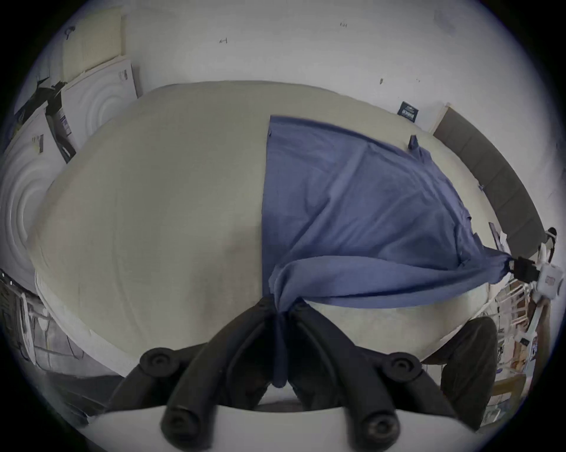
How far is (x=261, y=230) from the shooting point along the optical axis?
0.694ft

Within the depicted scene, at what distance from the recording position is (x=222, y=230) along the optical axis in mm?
203

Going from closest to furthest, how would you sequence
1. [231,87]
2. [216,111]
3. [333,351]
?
[333,351] → [216,111] → [231,87]

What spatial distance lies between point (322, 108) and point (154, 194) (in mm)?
588

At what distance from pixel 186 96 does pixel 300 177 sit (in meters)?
0.68

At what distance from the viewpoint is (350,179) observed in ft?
0.88

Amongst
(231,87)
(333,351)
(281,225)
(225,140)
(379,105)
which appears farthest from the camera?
(379,105)

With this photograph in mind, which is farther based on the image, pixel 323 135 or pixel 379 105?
pixel 379 105

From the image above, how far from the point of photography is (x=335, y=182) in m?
0.26

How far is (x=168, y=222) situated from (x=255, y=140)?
0.23 meters

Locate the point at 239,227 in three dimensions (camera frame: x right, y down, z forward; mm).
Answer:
(-55, 0, 209)

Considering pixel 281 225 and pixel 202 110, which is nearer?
pixel 281 225

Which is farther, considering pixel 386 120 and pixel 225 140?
pixel 386 120

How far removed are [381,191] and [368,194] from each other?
34 millimetres

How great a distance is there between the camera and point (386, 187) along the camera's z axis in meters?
0.27

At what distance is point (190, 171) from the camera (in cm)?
24.5

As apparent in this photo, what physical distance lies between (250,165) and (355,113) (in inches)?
22.83

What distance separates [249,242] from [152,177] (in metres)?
0.22

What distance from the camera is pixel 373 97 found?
77.7cm

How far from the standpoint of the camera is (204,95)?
1.584 ft

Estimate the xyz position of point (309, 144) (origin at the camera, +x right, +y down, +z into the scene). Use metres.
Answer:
(0.054, -0.166, 0.309)

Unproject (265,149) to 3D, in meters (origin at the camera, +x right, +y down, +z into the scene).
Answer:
(-0.033, -0.148, 0.296)

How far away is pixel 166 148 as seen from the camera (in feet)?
0.89
